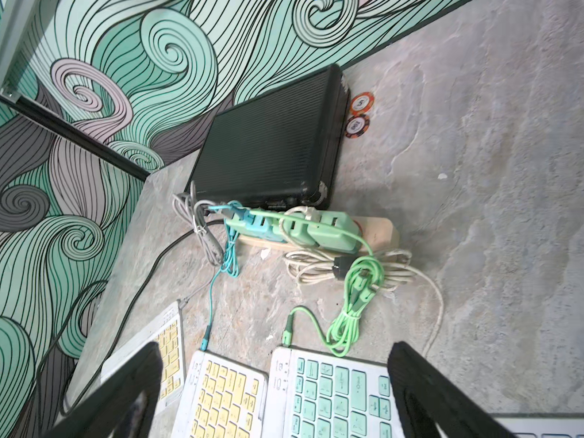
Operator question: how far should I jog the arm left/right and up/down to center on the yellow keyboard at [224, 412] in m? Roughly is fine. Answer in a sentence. Pointing the fingers straight at the yellow keyboard at [224, 412] calls for a shift of 0.06m to the left and 0.25m down.
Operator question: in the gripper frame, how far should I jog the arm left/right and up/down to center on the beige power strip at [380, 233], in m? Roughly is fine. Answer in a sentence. The sideways and vertical offset from the gripper's axis to the beige power strip at [380, 233] is 0.11m to the right and 0.04m down.
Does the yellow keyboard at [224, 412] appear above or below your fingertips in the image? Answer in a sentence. The yellow keyboard at [224, 412] appears below the fingertips in the image.
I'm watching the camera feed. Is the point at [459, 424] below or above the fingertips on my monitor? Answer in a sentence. The point at [459, 424] appears below the fingertips in the shot.
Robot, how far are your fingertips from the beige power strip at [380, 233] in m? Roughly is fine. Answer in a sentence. The distance separating the beige power strip at [380, 233] from the fingertips is 0.20m.
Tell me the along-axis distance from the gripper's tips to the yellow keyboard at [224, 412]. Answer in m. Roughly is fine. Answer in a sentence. The approach depth from the fingertips to the yellow keyboard at [224, 412] is about 0.11m.
